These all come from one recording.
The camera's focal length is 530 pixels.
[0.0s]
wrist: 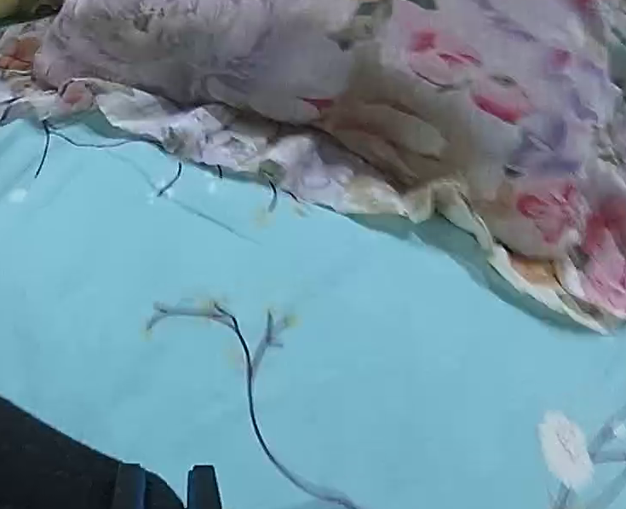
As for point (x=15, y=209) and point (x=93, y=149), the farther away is point (x=93, y=149).
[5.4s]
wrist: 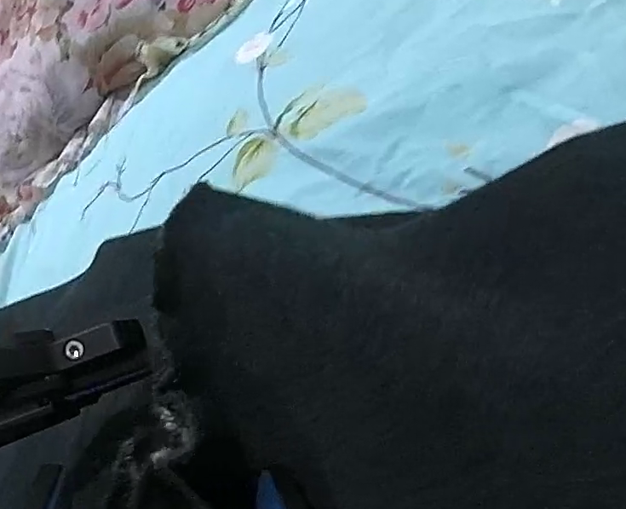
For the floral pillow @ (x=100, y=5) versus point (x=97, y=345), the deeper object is the floral pillow @ (x=100, y=5).
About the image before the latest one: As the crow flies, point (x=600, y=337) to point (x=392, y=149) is 15 centimetres.
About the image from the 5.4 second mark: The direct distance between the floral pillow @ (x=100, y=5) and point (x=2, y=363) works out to 40 centimetres.
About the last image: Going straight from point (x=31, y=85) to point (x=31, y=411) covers 44 centimetres.
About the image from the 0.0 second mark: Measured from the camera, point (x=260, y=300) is 22 centimetres away.
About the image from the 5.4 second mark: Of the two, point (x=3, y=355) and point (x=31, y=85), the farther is point (x=31, y=85).
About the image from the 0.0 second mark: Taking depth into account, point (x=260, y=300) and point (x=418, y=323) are 7 centimetres apart.
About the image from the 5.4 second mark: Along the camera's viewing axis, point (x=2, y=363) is 11 centimetres out.
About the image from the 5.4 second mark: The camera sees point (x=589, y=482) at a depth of 8 centimetres.
